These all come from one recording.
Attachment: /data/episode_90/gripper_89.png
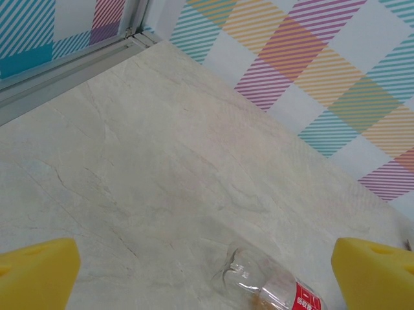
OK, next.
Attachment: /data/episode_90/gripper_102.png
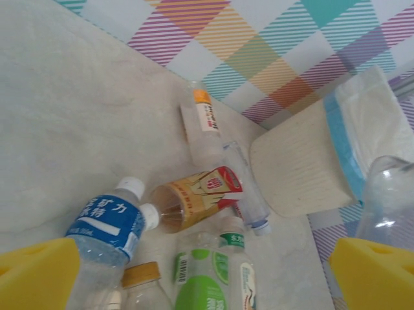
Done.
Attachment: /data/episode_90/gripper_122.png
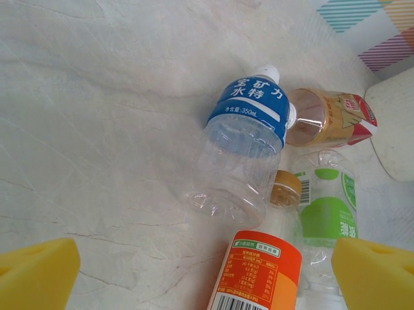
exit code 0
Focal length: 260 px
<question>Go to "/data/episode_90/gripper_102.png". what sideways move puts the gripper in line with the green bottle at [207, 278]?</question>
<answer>Right 0.4 centimetres</answer>
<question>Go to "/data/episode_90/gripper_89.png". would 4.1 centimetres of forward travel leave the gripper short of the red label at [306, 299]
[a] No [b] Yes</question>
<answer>[b] Yes</answer>
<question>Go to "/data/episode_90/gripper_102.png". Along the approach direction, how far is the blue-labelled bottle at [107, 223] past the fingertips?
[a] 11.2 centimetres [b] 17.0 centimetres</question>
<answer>[a] 11.2 centimetres</answer>
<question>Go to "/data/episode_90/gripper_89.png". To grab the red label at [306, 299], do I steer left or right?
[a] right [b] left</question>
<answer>[a] right</answer>
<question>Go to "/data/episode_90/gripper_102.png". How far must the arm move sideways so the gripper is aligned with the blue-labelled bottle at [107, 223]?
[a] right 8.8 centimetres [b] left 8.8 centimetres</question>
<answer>[b] left 8.8 centimetres</answer>
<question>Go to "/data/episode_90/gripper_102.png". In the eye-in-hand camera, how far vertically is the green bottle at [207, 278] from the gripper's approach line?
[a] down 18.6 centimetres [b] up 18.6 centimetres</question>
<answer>[a] down 18.6 centimetres</answer>
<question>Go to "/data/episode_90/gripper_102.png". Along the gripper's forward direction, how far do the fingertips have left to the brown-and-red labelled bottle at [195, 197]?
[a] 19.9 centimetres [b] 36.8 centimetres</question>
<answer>[a] 19.9 centimetres</answer>
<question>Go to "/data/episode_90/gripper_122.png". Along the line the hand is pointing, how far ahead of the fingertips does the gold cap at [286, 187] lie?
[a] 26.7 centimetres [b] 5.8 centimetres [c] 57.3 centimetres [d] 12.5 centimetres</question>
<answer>[d] 12.5 centimetres</answer>
